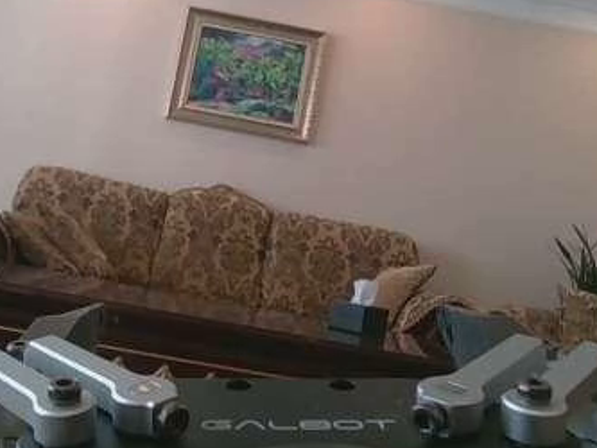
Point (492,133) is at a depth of 13 ft.
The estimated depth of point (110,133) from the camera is 12 ft.
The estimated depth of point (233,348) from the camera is 5 ft.
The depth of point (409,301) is 10 ft.
